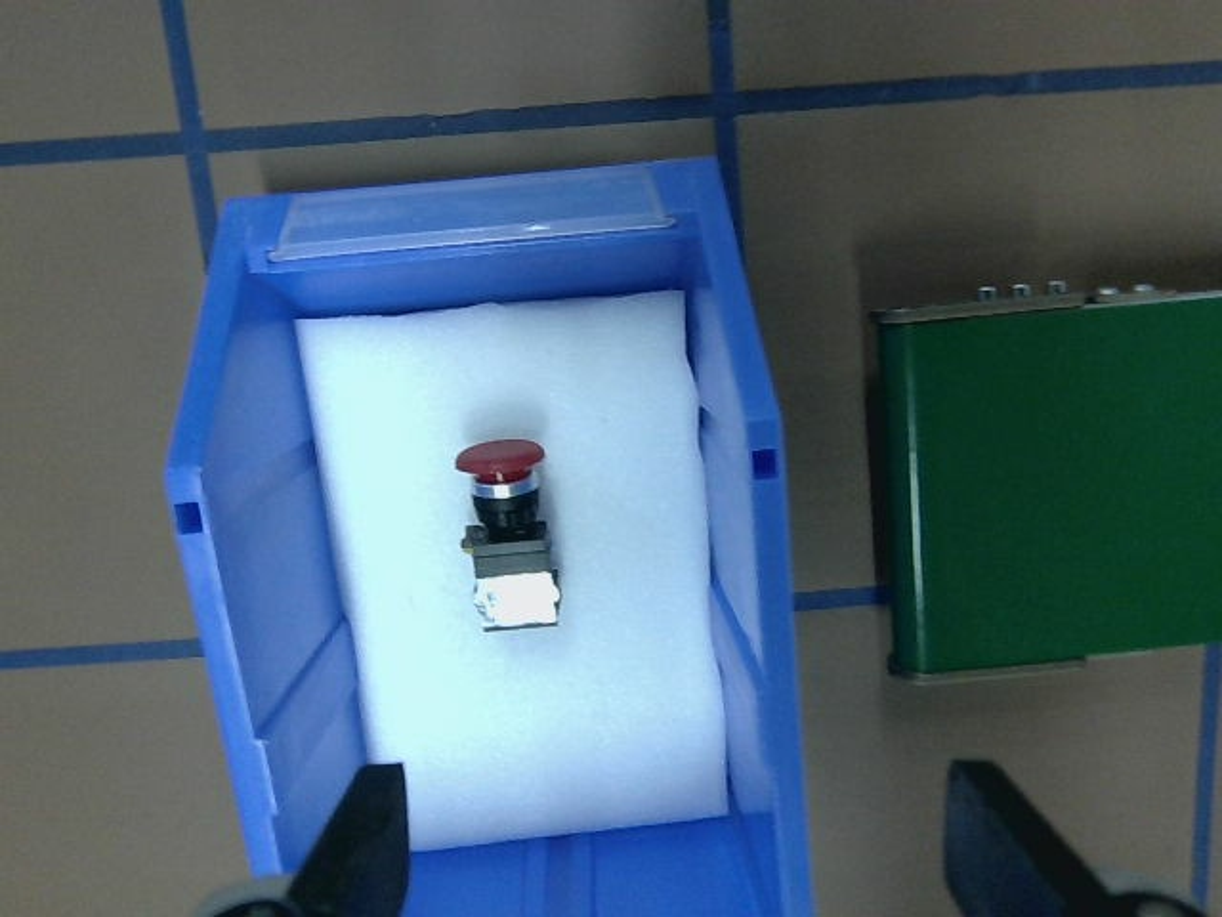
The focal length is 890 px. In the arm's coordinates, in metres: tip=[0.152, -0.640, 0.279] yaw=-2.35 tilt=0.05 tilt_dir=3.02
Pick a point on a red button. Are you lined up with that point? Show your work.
Red button: at (503, 459)
Where the gripper would land: (629, 504)
Error right in the image ≈ -0.054 m
Error up in the image ≈ 0.027 m
Image right, in the arm's axes = (cos(yaw), sin(yaw)) = (cos(-2.35), sin(-2.35)) = (-0.703, -0.711)
Image up, in the arm's axes = (-sin(yaw), cos(yaw)) = (0.711, -0.703)
Move = error right × image right + error up × image up = -0.054 × (-0.703, -0.711) + 0.027 × (0.711, -0.703) = (0.057, 0.019) m
Target = tip + move = (0.152, -0.640) + (0.057, 0.019) = (0.209, -0.621) m
Length of the move = √(0.057² + 0.019²) = 0.060 m
Lined up (within 0.02 m)? 0.060 ≥ 0.02, so no
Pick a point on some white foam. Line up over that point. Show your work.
White foam: at (583, 725)
Where the gripper would land: (629, 504)
Error right in the image ≈ -0.024 m
Error up in the image ≈ -0.108 m
Image right, in the arm's axes = (cos(yaw), sin(yaw)) = (cos(-2.35), sin(-2.35)) = (-0.703, -0.711)
Image up, in the arm's axes = (-sin(yaw), cos(yaw)) = (0.711, -0.703)
Move = error right × image right + error up × image up = -0.024 × (-0.703, -0.711) + (-0.108) × (0.711, -0.703) = (-0.060, 0.093) m
Target = tip + move = (0.152, -0.640) + (-0.060, 0.093) = (0.092, -0.547) m
Length of the move = √((-0.060)² + 0.093²) = 0.111 m
Already lined up (within 0.02 m)? 0.111 ≥ 0.02, so no
